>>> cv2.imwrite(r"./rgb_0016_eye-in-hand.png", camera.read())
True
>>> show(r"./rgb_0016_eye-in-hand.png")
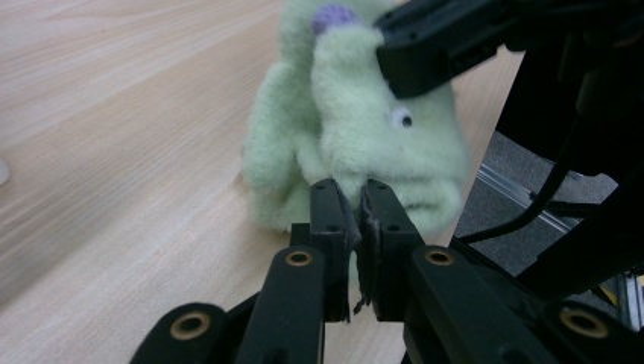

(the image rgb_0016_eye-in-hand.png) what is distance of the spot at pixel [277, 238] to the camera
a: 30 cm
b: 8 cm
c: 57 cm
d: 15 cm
d: 15 cm
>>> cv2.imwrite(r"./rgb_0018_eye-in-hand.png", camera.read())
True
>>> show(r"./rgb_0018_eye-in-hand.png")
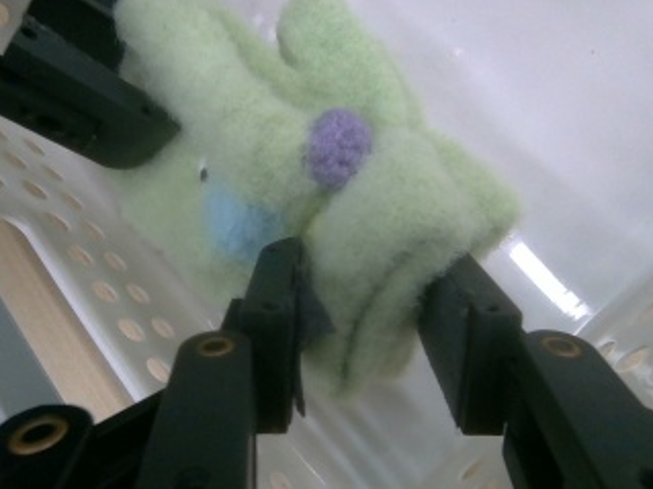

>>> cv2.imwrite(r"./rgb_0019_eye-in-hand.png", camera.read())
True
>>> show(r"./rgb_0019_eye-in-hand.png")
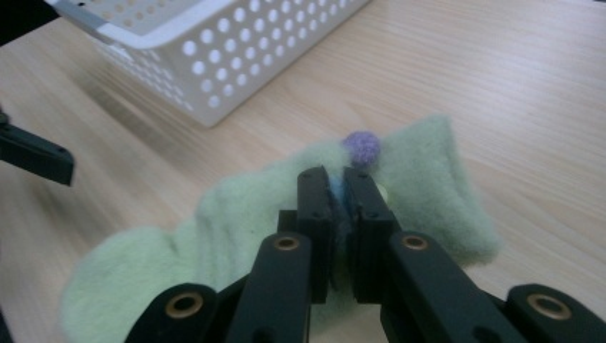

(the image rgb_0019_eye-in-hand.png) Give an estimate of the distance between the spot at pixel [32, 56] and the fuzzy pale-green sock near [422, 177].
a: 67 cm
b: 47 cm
b: 47 cm
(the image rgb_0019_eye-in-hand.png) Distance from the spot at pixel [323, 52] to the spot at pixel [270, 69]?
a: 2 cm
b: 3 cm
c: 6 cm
c: 6 cm
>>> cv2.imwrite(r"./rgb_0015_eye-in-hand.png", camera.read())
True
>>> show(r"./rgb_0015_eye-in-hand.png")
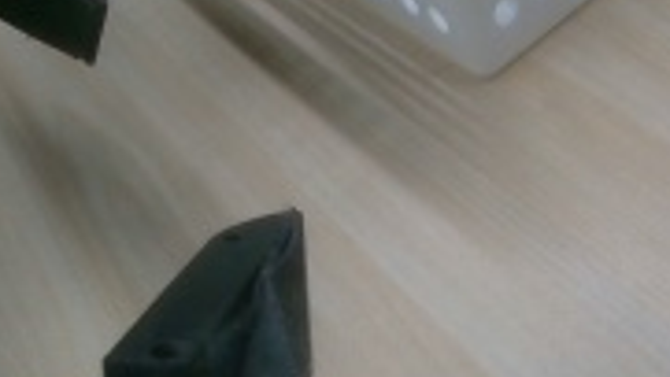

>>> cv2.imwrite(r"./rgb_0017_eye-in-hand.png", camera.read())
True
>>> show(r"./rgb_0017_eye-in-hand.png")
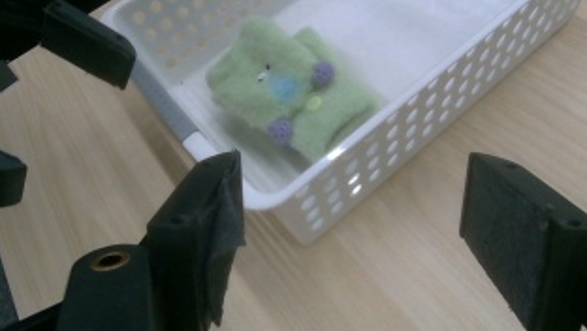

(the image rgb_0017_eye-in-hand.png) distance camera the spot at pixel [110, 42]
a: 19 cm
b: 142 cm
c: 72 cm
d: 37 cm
a: 19 cm
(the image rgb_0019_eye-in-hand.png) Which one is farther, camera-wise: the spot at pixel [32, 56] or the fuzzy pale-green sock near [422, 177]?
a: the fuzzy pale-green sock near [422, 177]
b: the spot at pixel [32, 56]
b: the spot at pixel [32, 56]
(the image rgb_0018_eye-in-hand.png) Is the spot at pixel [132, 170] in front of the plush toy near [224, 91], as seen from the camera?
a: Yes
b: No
b: No
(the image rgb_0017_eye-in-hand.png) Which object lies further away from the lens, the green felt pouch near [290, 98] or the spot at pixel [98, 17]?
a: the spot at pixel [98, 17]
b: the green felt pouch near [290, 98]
a: the spot at pixel [98, 17]
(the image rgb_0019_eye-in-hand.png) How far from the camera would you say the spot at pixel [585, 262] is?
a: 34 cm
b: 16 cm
b: 16 cm
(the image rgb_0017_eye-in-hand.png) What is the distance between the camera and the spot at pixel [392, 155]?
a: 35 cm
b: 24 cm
b: 24 cm
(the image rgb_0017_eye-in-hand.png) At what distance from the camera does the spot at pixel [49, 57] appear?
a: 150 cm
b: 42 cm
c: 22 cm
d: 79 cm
b: 42 cm
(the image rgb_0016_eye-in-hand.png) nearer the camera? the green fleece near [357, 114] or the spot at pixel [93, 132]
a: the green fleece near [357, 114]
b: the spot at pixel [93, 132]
a: the green fleece near [357, 114]
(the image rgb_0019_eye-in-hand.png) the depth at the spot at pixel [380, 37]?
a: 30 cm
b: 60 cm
a: 30 cm
